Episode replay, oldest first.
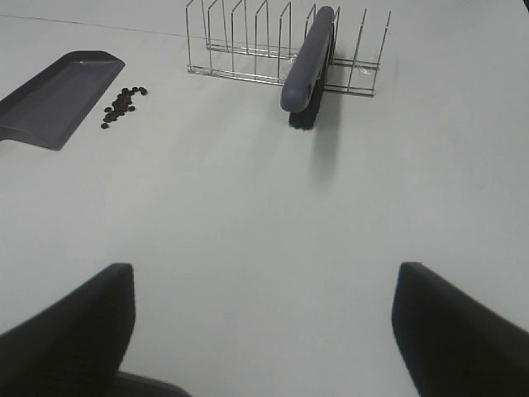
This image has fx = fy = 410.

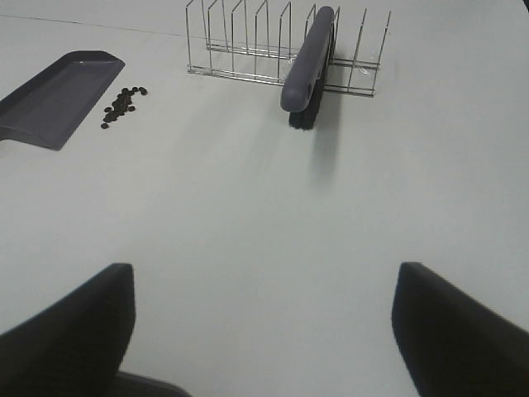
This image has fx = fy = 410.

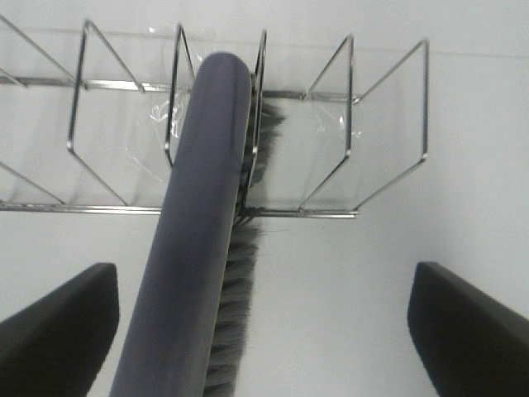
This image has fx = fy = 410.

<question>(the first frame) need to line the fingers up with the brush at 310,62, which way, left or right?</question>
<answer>Right.</answer>
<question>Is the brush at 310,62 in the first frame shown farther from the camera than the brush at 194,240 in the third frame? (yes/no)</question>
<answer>Yes.</answer>
